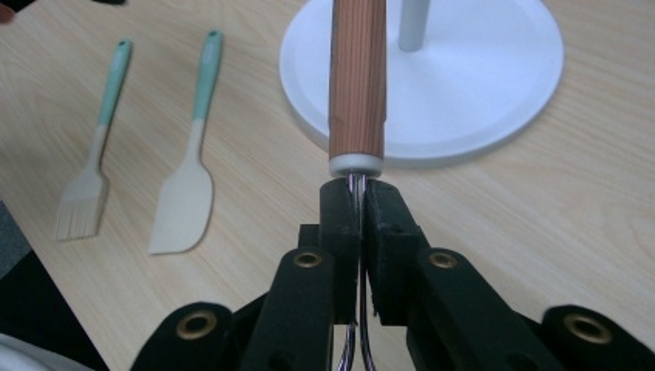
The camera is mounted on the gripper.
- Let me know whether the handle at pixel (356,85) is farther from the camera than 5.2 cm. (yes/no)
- Yes
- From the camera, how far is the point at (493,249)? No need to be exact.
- 19 cm
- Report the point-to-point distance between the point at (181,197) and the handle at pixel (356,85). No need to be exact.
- 18 cm
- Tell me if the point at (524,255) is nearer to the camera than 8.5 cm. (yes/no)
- No
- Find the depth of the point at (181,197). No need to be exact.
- 24 cm
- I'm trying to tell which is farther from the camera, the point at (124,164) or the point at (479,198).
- The point at (124,164)
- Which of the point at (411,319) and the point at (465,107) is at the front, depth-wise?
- The point at (411,319)
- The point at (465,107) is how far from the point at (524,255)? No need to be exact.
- 10 cm
